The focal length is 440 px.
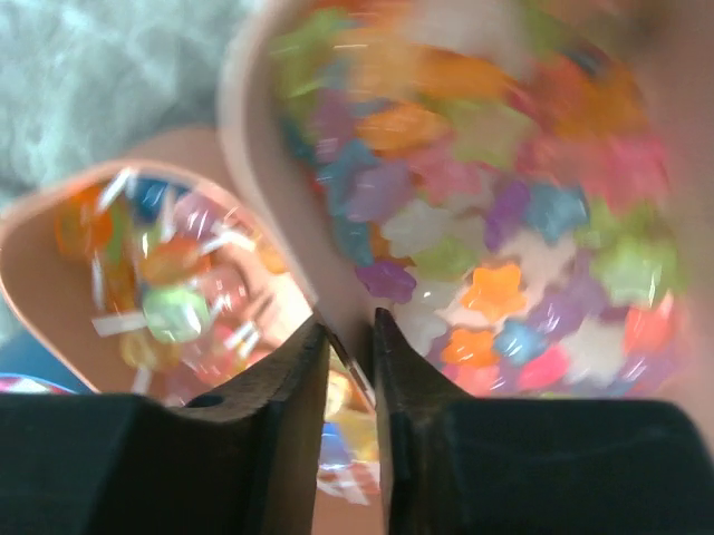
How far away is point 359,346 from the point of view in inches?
5.38

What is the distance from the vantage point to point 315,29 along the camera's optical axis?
0.385ft

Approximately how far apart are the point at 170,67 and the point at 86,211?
2.16 inches

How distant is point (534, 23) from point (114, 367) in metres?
0.172

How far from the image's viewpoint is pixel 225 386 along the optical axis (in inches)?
3.34

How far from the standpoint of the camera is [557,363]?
16.0 centimetres

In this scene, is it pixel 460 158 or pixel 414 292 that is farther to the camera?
pixel 414 292

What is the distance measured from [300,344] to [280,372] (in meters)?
0.019

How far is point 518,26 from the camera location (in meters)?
0.111

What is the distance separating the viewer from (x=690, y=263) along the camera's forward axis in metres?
0.137

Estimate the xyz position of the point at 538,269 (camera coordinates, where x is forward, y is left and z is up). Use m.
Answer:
(0.143, -0.057, -0.001)

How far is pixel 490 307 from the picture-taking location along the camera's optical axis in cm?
15.2

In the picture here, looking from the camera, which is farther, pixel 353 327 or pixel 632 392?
pixel 632 392

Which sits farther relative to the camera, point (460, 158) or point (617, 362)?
point (617, 362)

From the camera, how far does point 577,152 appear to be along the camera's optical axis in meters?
0.124

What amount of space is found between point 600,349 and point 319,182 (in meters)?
0.115

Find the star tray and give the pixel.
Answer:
(262,178)

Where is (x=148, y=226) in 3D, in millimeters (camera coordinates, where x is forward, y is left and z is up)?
(153, 76, 13)
